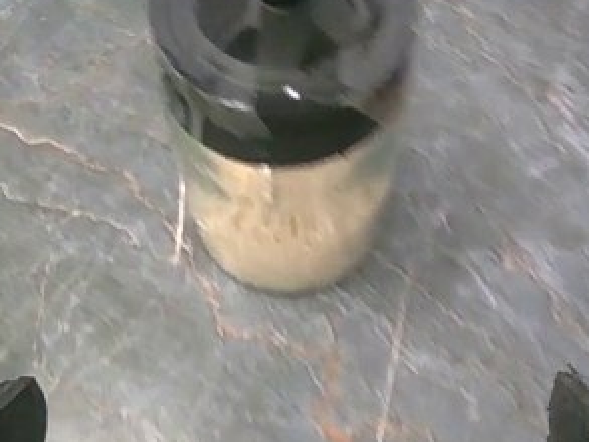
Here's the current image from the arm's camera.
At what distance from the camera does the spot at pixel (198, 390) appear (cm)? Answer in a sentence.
From the viewpoint of this photo, the spot at pixel (198, 390) is 27.2 centimeters away.
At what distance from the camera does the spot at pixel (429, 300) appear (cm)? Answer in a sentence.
From the viewpoint of this photo, the spot at pixel (429, 300) is 28.4 centimeters away.
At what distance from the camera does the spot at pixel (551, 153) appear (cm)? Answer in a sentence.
From the viewpoint of this photo, the spot at pixel (551, 153) is 30.7 centimeters away.
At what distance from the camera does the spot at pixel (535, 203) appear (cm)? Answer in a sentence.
From the viewpoint of this photo, the spot at pixel (535, 203) is 29.9 centimeters away.
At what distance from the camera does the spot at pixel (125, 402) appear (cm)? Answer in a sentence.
From the viewpoint of this photo, the spot at pixel (125, 402) is 27.1 centimeters away.
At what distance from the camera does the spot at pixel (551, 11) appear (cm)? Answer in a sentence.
From the viewpoint of this photo, the spot at pixel (551, 11) is 33.2 centimeters away.
